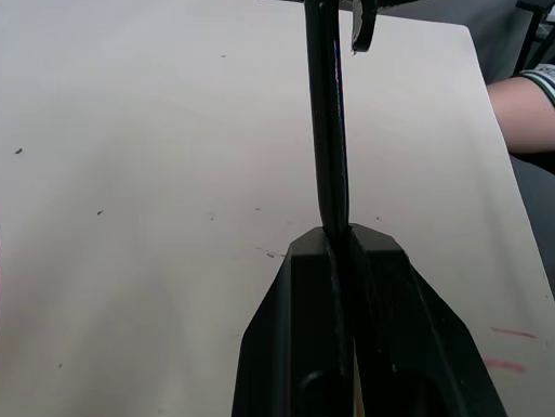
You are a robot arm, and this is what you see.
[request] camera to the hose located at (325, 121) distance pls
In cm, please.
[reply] That's 8.6cm.
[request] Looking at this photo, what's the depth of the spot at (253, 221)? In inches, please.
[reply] It's roughly 9.4in from the lens.
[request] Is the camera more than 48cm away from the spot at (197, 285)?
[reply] no
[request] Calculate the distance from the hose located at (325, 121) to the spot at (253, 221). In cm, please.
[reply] I'd say 15.8cm.
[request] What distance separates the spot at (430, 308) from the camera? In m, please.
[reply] Depth: 0.068m.
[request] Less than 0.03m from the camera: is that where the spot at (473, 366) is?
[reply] no
